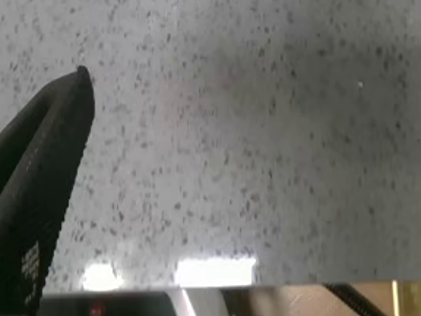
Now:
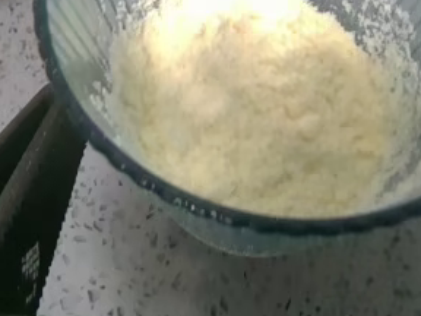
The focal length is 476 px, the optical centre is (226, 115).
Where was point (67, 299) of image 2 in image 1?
out of view
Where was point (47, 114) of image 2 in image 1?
on the gripper
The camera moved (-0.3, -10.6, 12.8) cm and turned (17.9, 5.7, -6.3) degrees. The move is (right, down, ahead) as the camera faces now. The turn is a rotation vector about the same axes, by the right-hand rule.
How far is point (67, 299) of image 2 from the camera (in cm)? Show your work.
Same point in image 1: out of view, so can't triangulate
Estimated depth ≈ 15.8 cm
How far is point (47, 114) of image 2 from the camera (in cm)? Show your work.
Same point in image 1: it moves with the camera, so can't triangulate
Estimated depth ≈ 9.8 cm
